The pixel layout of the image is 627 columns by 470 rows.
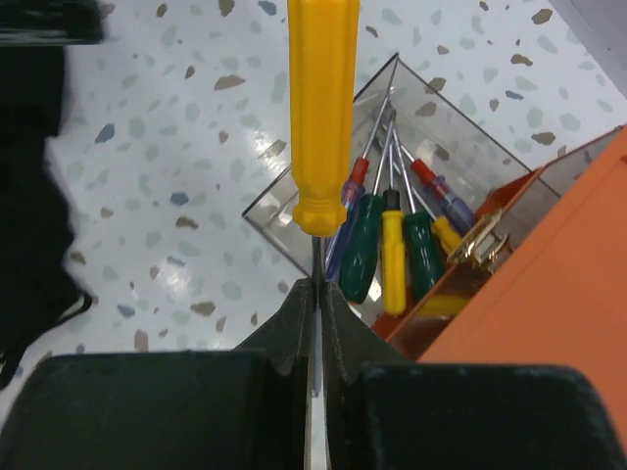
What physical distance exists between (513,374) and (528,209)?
0.732 ft

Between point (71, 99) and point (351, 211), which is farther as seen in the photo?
point (71, 99)

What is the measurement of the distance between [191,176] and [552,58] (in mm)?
337

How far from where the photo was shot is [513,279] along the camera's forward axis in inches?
6.91

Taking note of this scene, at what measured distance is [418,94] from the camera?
0.338 metres

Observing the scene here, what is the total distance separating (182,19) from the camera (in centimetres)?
34.5

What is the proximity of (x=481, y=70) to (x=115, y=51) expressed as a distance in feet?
1.079

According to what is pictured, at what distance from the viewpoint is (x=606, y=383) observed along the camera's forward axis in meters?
0.173

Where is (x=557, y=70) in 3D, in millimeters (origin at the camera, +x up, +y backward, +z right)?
(152, -340, 212)

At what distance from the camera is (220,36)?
1.128ft

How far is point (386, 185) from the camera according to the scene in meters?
0.330

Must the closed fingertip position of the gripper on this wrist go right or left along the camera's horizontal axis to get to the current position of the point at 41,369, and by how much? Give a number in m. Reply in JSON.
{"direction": "left", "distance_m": 0.023}

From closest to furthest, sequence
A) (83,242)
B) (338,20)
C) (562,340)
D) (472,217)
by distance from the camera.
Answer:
(338,20) < (562,340) < (472,217) < (83,242)

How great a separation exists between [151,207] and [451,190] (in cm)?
25.1

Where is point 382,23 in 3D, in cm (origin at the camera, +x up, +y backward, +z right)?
(19.7, -34.5, 5.5)

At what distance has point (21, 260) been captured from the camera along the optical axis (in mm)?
287

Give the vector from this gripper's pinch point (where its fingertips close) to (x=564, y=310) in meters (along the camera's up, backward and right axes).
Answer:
(-0.014, -0.026, 0.114)

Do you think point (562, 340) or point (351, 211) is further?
point (351, 211)

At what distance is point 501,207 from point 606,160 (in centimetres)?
14.1

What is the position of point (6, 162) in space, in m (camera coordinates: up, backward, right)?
(0.064, -0.310, -0.256)

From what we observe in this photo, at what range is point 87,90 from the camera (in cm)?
33.9

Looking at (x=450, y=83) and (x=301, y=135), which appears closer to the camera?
(x=301, y=135)

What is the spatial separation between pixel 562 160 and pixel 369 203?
13.1cm

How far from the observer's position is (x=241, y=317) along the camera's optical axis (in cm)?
32.1

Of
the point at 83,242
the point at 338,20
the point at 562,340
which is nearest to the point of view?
the point at 338,20

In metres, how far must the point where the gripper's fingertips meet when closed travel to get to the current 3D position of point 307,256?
0.176

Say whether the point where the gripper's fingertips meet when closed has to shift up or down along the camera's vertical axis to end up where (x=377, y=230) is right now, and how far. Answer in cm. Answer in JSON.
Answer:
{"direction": "up", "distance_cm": 2.6}
